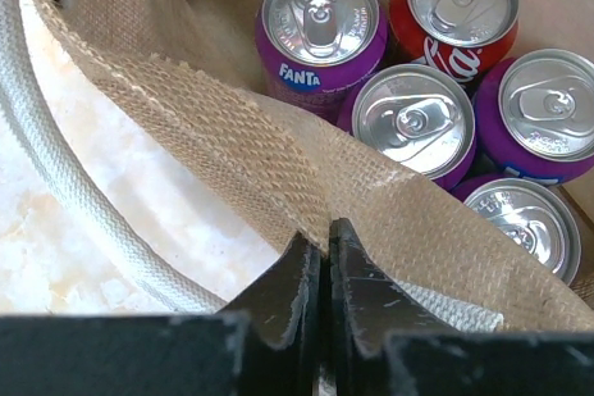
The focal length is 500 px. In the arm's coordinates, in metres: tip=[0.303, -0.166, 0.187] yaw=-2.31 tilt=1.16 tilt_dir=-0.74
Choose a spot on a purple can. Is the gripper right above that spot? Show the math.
Purple can: at (320, 19)
Spot straight below the gripper: (328, 231)
Gap right in the picture ≈ -0.006 m
Gap up in the picture ≈ 0.107 m
Picture right, in the arm's axes = (cos(yaw), sin(yaw)) = (cos(-2.31), sin(-2.31)) = (-0.674, -0.739)
Picture up, in the arm's axes = (-sin(yaw), cos(yaw)) = (0.739, -0.674)
Move = gap right × picture right + gap up × picture up = -0.006 × (-0.674, -0.739) + 0.107 × (0.739, -0.674) = (0.083, -0.068) m
Goal = tip + move = (0.303, -0.166) + (0.083, -0.068) = (0.386, -0.234) m
Length of the move = √(0.083² + (-0.068)²) = 0.107 m
Lined up (within 0.02 m)? 0.107 ≥ 0.02, so no
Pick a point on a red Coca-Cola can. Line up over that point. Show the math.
Red Coca-Cola can: at (453, 5)
Spot straight below the gripper: (328, 231)
Gap right in the picture ≈ 0.056 m
Gap up in the picture ≈ 0.113 m
Picture right, in the arm's axes = (cos(yaw), sin(yaw)) = (cos(-2.31), sin(-2.31)) = (-0.674, -0.739)
Picture up, in the arm's axes = (-sin(yaw), cos(yaw)) = (0.739, -0.674)
Move = gap right × picture right + gap up × picture up = 0.056 × (-0.674, -0.739) + 0.113 × (0.739, -0.674) = (0.046, -0.118) m
Goal = tip + move = (0.303, -0.166) + (0.046, -0.118) = (0.349, -0.284) m
Length of the move = √(0.046² + (-0.118)²) = 0.127 m
Lined up already (within 0.02 m)? 0.127 ≥ 0.02, so no
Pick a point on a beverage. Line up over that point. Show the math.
Beverage: at (411, 112)
Spot straight below the gripper: (328, 231)
Gap right in the picture ≈ 0.034 m
Gap up in the picture ≈ 0.062 m
Picture right, in the arm's axes = (cos(yaw), sin(yaw)) = (cos(-2.31), sin(-2.31)) = (-0.674, -0.739)
Picture up, in the arm's axes = (-sin(yaw), cos(yaw)) = (0.739, -0.674)
Move = gap right × picture right + gap up × picture up = 0.034 × (-0.674, -0.739) + 0.062 × (0.739, -0.674) = (0.023, -0.067) m
Goal = tip + move = (0.303, -0.166) + (0.023, -0.067) = (0.326, -0.233) m
Length of the move = √(0.023² + (-0.067)²) = 0.071 m
Lined up already (within 0.02 m)? 0.071 ≥ 0.02, so no
